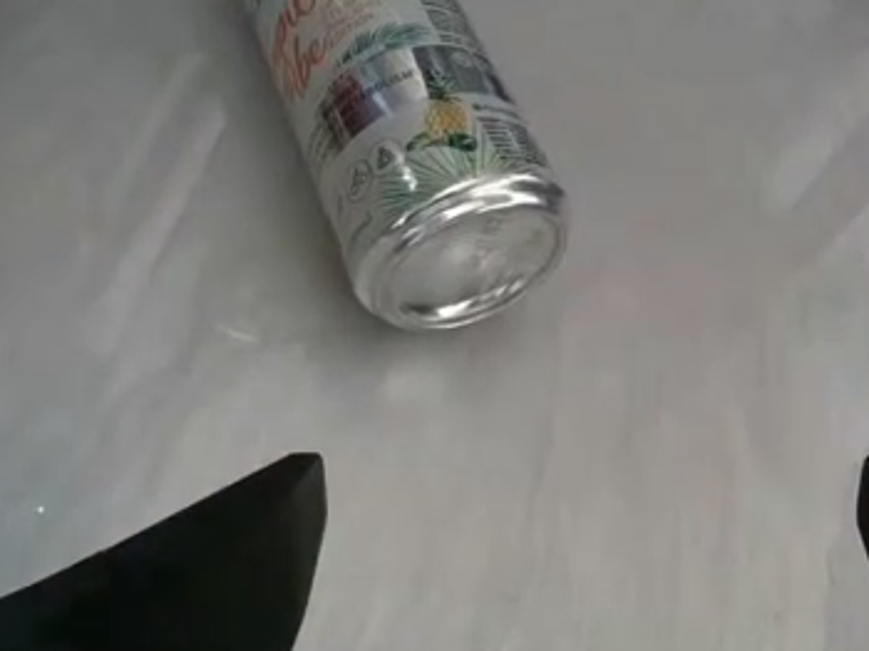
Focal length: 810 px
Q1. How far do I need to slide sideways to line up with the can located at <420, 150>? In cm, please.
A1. Left 3.1cm.

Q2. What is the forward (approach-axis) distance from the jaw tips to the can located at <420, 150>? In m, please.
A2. 0.089m.

